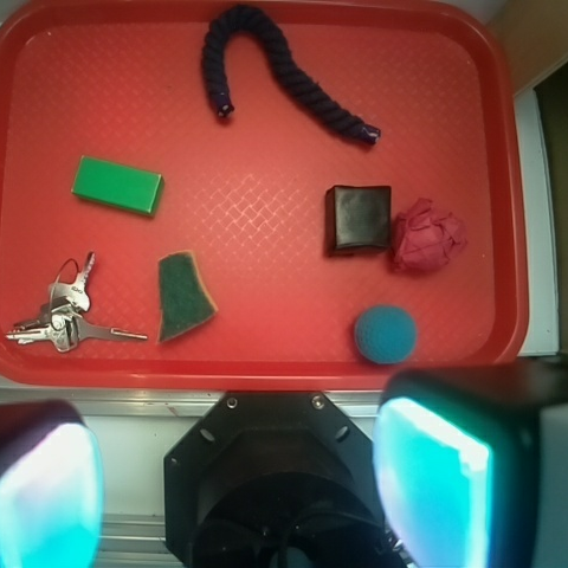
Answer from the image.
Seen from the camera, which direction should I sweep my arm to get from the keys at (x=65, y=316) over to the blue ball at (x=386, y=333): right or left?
Right.
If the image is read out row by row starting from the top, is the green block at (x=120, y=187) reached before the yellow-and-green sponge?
Yes.
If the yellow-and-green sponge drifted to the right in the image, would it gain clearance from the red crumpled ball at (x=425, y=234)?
No.
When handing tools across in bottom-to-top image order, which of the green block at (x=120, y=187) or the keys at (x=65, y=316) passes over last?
The green block.
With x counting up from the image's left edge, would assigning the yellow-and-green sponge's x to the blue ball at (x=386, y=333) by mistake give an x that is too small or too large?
Too small.
